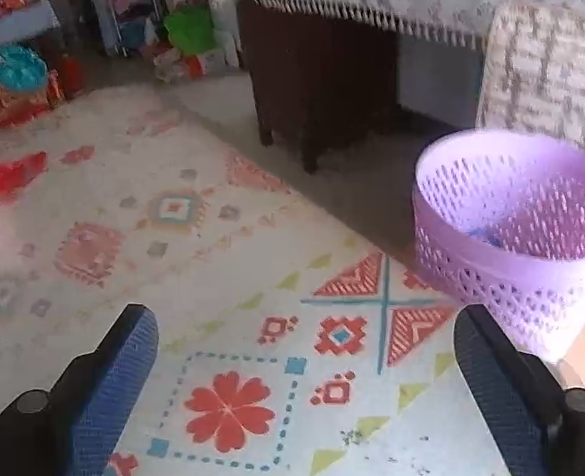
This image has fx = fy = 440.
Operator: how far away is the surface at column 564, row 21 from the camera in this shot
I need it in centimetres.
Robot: 45.7
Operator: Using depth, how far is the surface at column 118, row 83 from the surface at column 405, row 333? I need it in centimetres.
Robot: 328.0
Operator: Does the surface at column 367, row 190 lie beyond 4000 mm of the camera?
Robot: no
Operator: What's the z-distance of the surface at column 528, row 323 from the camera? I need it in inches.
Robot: 12.2
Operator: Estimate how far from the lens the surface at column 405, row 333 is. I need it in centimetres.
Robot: 27.2
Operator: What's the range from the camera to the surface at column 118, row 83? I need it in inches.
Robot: 117.6
